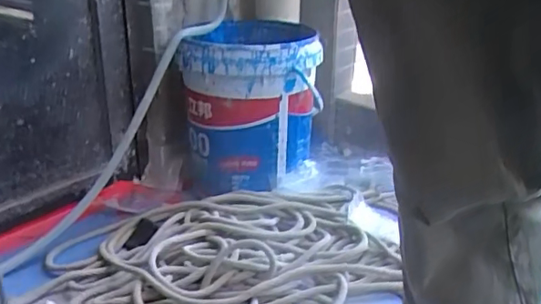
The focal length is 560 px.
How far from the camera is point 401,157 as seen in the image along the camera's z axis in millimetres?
458

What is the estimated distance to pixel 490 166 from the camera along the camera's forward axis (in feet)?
1.27

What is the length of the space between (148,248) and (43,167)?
330 mm

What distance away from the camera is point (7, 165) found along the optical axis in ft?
3.44

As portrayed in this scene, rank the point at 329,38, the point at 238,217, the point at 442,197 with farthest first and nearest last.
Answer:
the point at 329,38
the point at 238,217
the point at 442,197

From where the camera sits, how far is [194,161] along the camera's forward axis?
1205 millimetres

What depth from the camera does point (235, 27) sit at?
118.8 cm

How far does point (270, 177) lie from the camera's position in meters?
1.11

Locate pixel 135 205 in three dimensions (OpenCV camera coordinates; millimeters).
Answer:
(-285, 112, 1169)

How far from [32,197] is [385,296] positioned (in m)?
0.70

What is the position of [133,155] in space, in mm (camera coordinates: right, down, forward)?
(-310, 7, 1256)

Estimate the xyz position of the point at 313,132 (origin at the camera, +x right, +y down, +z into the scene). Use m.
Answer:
(0.106, -0.048, 1.361)

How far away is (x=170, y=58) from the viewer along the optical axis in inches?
40.96

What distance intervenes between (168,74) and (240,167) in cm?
23.5

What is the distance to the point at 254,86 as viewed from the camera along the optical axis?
1024 millimetres

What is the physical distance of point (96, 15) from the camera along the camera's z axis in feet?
3.72

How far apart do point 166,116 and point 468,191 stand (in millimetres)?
890

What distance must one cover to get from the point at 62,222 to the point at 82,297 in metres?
0.23

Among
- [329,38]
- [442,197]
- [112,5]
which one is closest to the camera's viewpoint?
[442,197]

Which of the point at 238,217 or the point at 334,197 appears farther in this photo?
the point at 334,197

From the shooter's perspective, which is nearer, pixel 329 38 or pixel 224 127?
pixel 224 127

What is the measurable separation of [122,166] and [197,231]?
13.78 inches

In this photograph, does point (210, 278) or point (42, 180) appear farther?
point (42, 180)
